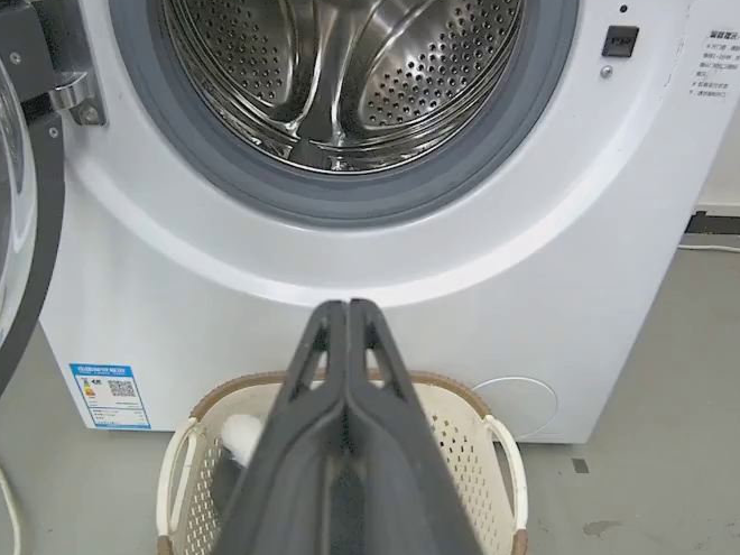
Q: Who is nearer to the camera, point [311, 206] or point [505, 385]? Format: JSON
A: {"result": "point [311, 206]"}
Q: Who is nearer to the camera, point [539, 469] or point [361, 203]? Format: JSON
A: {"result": "point [361, 203]"}
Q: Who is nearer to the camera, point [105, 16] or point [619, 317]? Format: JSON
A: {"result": "point [105, 16]"}
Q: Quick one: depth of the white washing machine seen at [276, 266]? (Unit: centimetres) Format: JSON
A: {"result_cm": 52.2}
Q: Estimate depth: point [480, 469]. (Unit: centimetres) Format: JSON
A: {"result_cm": 52.9}
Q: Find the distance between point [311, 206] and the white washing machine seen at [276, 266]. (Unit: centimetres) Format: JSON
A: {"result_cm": 7.1}
